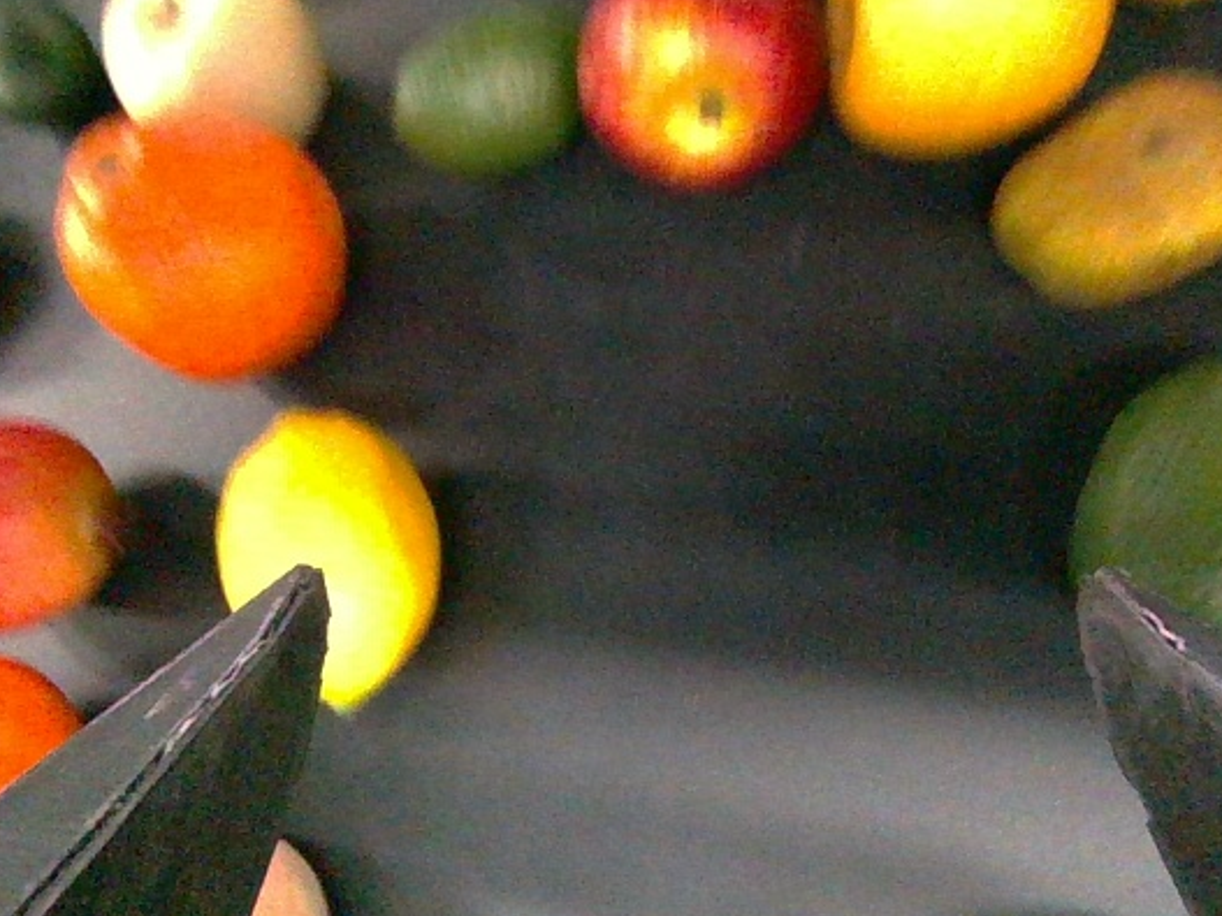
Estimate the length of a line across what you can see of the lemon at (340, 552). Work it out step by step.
Physical size ≈ 7.6 cm
Edge pixels: (241, 453), (423, 635)
Size in pixels = sqrt((423 - 241)^2 + (635 - 453)^2) = 257 px
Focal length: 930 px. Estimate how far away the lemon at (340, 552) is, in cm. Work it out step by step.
Depth = focal length * physical size / size in pixels = 930 * 7.6 / 257 = 27.5 cm
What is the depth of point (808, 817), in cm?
24.4
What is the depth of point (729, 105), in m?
0.272
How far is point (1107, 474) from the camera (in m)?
0.220
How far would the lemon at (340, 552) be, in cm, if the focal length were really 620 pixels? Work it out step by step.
Depth = focal length * physical size / size in pixels = 620 * 7.6 / 257 = 18.3 cm
